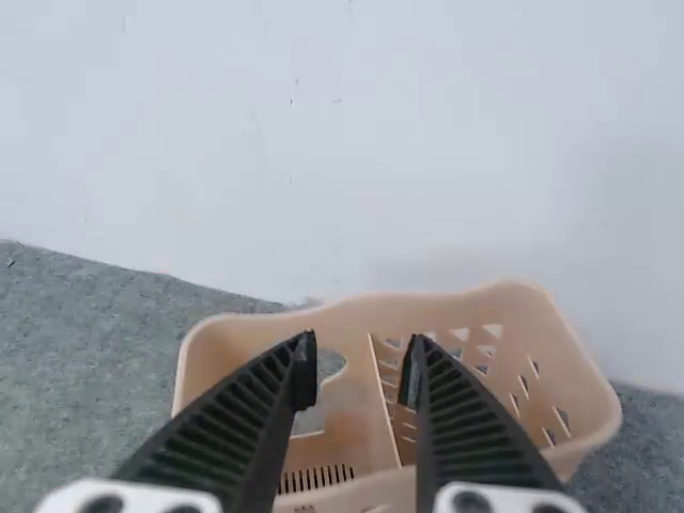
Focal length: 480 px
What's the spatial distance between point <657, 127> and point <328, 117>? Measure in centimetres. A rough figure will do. 15 cm
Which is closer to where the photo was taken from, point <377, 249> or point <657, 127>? point <657, 127>
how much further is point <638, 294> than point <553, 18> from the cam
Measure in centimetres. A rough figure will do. 9 cm
